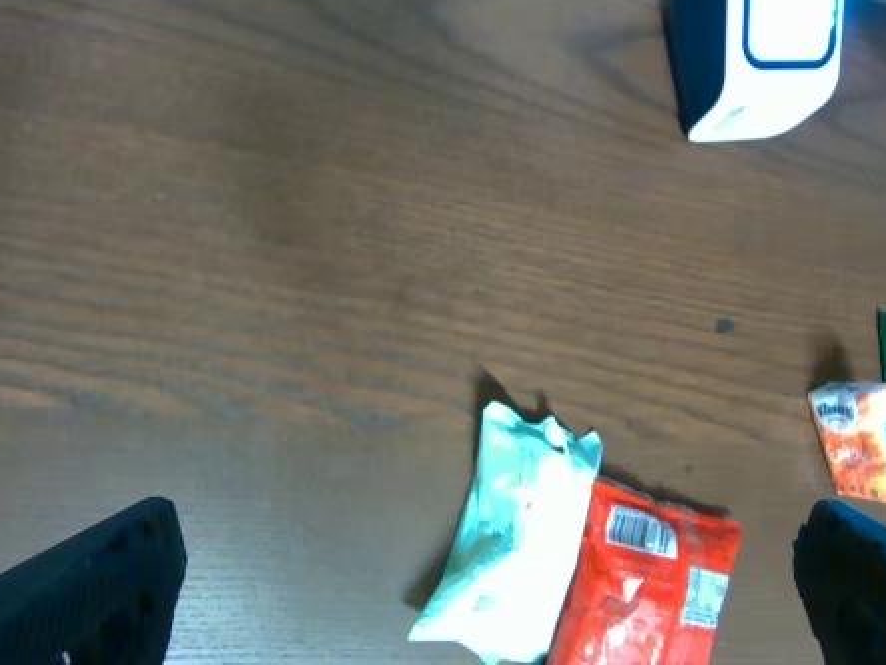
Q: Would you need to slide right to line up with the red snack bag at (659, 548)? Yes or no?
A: yes
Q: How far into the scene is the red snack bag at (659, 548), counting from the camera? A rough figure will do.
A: about 36 centimetres
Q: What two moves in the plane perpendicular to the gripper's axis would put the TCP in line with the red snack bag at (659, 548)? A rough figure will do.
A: right: 10 centimetres; down: 21 centimetres
